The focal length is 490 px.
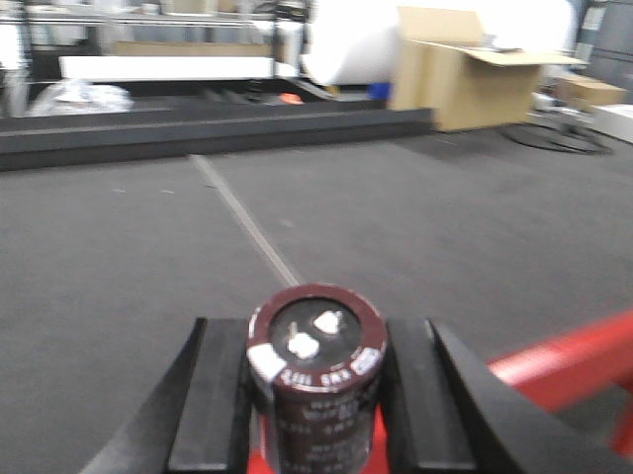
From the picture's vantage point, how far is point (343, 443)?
0.11 metres

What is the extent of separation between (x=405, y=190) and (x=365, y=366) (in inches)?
40.19

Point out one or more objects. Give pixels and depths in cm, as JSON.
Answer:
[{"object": "cylindrical capacitor", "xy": [318, 389], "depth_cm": 9.6}]

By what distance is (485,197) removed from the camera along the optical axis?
1.07m

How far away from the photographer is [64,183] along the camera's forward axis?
1.05m

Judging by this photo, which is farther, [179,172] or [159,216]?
[179,172]

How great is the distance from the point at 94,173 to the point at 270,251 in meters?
0.53

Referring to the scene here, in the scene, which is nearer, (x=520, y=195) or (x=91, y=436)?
(x=91, y=436)

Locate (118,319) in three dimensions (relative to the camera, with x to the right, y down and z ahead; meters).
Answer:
(-0.263, 0.131, 0.656)

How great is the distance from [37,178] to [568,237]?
1.10 meters

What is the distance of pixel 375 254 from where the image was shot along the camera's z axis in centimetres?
85.4

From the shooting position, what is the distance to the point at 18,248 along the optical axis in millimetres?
800

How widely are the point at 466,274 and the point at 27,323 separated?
649 millimetres

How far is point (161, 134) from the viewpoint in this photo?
1239mm

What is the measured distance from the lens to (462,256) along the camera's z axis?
0.86 meters

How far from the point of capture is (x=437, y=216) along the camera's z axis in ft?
3.23

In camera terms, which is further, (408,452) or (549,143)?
(549,143)

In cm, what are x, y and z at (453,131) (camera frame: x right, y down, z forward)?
(44.6, -29.1, 157.9)
